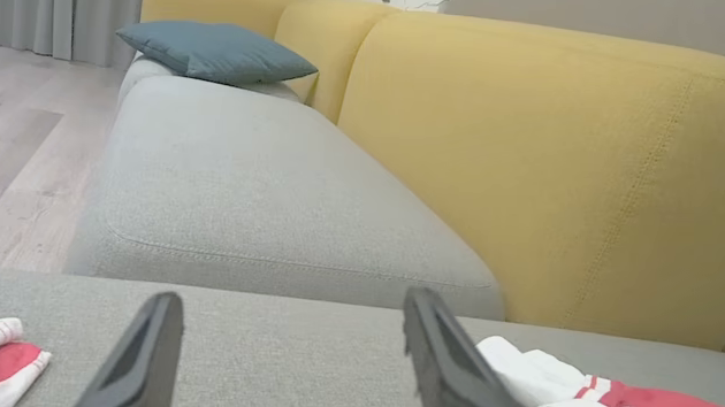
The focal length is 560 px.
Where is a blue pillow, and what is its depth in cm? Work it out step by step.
Location: (224, 54)
Opposite edges: (131, 46), (306, 60)
Span in pixels = √((306 - 131)² + (60 - 46)²) = 176 px
True span ≈ 55.5 cm
Depth = focal length · true span / span in pixels = 560 · 55.5 / 176 = 176.6 cm
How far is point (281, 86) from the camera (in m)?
1.966
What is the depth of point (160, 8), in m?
2.694
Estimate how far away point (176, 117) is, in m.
1.054
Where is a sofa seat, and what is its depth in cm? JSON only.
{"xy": [245, 204], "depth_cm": 72.0}
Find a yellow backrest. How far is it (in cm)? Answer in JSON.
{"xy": [613, 155], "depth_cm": 67.3}
